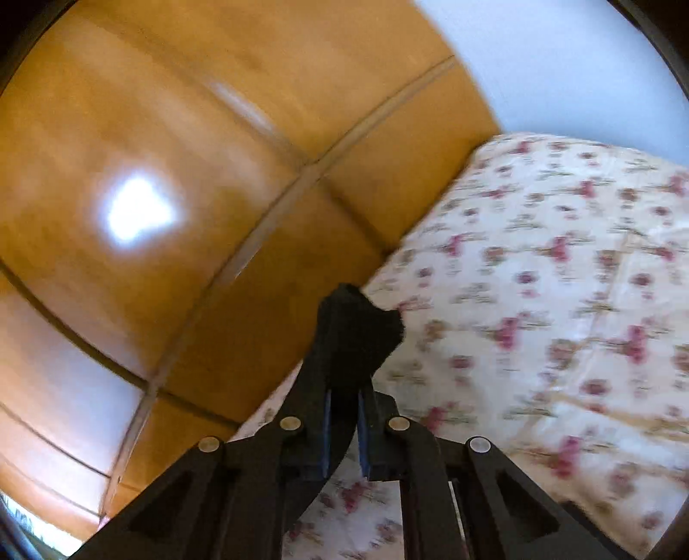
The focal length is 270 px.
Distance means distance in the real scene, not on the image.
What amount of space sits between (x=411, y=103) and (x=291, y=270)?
30.8cm

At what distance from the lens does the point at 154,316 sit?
28.7cm

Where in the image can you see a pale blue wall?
(560, 64)

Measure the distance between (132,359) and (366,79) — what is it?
0.519 m

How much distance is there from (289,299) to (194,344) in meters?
0.150

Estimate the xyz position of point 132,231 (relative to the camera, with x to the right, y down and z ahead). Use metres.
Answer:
(-0.256, -0.083, 0.239)

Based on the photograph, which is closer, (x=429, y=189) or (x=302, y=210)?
(x=302, y=210)

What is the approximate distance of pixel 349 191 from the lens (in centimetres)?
32.9

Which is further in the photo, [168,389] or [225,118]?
[168,389]

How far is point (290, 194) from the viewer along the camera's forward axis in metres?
0.303

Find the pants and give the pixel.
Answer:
(357, 327)

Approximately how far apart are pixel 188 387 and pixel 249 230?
25.3 cm

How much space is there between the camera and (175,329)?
0.999ft

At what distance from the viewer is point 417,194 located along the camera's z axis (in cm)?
36.7

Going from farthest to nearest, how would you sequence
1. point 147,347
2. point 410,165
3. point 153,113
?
point 410,165, point 147,347, point 153,113

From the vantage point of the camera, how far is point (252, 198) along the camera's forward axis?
0.944 ft

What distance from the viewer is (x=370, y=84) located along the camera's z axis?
0.904ft

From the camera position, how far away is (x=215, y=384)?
356 millimetres

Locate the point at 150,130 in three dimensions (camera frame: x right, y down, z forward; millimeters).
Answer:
(-227, -200, 203)
